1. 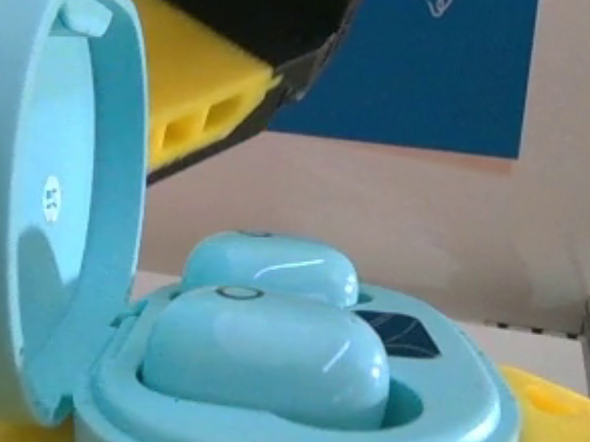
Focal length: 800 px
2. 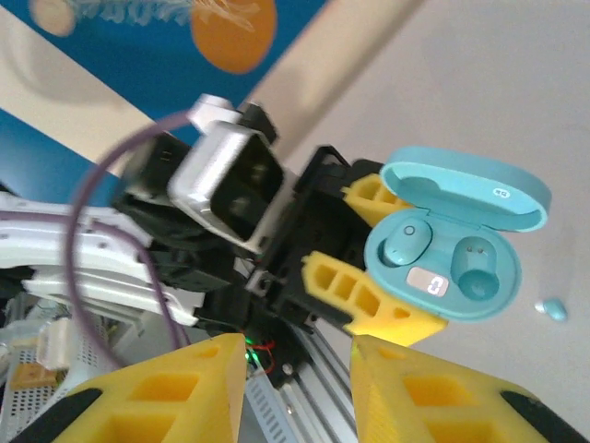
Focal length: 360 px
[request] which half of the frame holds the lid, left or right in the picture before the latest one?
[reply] left
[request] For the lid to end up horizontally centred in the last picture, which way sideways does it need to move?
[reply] left
